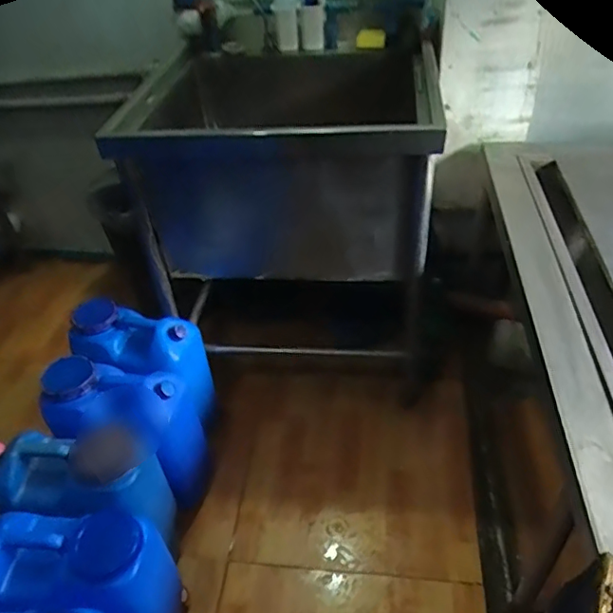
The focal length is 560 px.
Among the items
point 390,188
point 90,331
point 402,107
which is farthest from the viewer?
point 402,107

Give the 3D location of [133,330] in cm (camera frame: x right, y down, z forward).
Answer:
(-47.0, 6.6, 151.0)

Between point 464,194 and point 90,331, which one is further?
point 464,194

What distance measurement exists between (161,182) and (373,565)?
1.062 metres

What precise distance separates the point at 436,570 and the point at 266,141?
105.2 cm

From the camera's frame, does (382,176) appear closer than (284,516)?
Yes

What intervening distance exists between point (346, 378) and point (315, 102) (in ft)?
2.950

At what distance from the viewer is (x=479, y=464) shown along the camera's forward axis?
5.364 feet

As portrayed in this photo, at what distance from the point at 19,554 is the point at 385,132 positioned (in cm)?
107.6

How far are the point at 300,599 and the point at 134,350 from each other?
0.753 meters

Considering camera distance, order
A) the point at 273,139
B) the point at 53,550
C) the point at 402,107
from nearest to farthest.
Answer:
the point at 53,550 < the point at 273,139 < the point at 402,107

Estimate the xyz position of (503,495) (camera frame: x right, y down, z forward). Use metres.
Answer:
(0.539, 0.519, 1.526)

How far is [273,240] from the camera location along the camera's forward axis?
1.452m

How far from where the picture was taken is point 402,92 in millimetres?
1663

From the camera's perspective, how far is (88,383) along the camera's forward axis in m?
1.315

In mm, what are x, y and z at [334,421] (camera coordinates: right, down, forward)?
(89, 367, 1774)

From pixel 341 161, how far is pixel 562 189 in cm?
63.0

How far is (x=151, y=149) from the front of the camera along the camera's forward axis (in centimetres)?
117.4

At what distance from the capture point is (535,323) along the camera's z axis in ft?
3.448

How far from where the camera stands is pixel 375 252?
1.438m

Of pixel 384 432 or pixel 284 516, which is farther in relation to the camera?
pixel 384 432

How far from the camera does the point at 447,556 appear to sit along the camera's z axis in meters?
1.335

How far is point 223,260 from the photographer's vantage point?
1.483 metres
